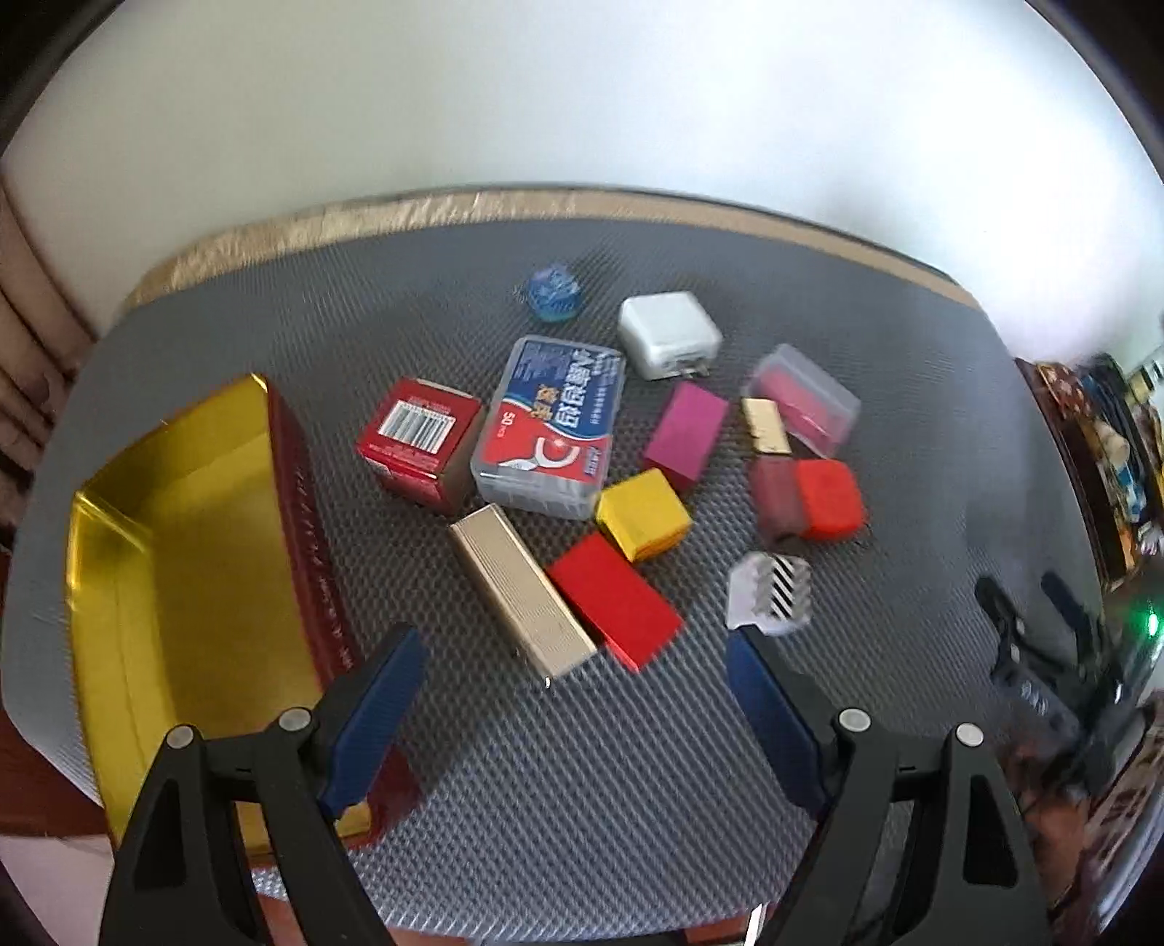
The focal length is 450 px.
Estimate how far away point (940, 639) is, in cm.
19.1
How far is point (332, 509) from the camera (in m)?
0.210
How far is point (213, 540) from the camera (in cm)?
19.9
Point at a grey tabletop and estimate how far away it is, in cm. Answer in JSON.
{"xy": [508, 763], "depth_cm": 16.0}
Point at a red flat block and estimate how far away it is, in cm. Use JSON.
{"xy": [615, 599], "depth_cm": 17.9}
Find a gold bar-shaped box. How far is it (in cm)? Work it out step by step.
Position in the image: (521, 590)
Endpoints: (466, 516), (571, 668)
Size in the image = sqrt((571 - 466)^2 + (668 - 516)^2) = 185 px
Real size ≈ 7.7 cm
Depth = focal length * real size / size in the image = 450 * 7.7 / 185 = 18.7 cm
